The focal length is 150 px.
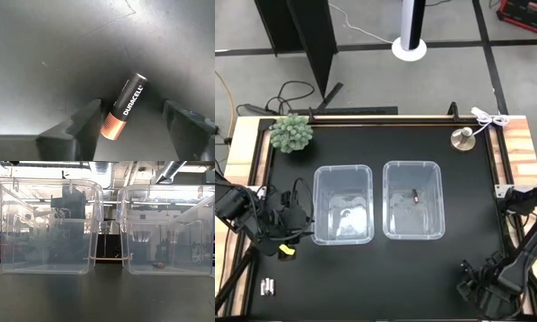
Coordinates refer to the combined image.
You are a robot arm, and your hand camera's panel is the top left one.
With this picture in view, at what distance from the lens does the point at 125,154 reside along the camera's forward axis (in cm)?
11.9

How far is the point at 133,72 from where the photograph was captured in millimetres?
107

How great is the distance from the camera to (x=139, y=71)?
0.350 ft

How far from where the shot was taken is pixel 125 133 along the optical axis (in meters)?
0.116

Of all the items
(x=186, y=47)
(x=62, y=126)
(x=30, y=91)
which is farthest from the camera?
(x=30, y=91)

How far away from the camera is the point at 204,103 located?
10.4cm

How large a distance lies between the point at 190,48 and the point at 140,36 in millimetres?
37

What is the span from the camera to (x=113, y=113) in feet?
0.351

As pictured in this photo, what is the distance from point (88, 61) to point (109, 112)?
0.042m

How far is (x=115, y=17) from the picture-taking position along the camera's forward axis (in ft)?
0.335

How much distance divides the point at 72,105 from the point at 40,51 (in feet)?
0.156

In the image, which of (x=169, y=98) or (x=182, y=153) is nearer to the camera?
(x=182, y=153)

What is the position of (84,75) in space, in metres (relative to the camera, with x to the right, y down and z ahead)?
(-0.018, -0.004, 0.113)

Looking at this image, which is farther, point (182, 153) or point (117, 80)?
point (117, 80)

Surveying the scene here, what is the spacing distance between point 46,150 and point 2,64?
10.4 centimetres

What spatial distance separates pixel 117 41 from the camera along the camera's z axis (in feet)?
0.345

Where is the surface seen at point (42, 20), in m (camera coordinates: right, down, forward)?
(-0.046, -0.043, 0.107)

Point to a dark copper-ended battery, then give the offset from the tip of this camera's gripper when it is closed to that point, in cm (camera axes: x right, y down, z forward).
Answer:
[125, 107], offset (-0.6, 0.0, -0.4)
